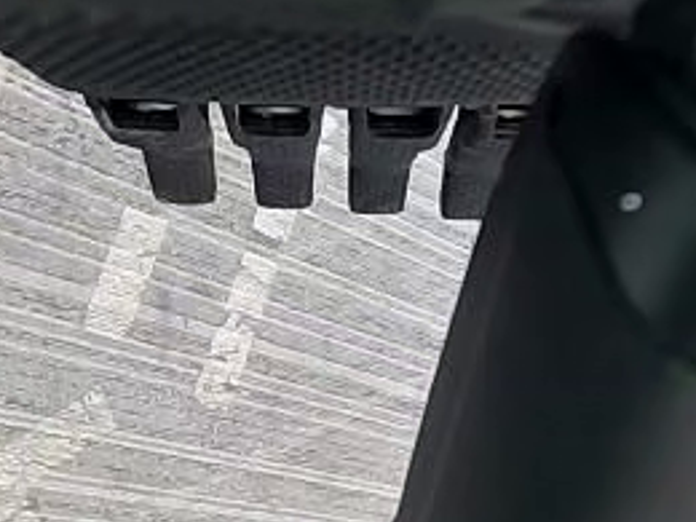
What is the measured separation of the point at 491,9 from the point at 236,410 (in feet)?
2.386

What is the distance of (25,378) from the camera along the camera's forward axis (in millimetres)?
633

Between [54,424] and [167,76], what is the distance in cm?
63.4

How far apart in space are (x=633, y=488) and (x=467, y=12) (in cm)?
3.1

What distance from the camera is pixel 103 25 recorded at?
6.5cm

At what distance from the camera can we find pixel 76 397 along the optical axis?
25.93 inches

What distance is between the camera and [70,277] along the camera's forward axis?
0.648 metres

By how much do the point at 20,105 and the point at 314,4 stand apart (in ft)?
2.026

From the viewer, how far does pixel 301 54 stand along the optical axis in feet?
0.224

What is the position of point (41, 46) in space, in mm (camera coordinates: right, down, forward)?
(-27, -19, 74)

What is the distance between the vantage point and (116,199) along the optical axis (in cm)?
66.5

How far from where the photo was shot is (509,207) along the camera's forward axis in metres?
0.056

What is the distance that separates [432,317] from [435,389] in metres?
0.830

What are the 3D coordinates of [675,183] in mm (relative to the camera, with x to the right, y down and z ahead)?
(18, -4, 46)

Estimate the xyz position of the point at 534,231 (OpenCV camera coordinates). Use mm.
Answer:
(12, -2, 53)

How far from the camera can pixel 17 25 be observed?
0.067 meters

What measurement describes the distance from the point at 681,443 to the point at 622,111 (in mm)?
20

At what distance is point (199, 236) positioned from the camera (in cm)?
71.3
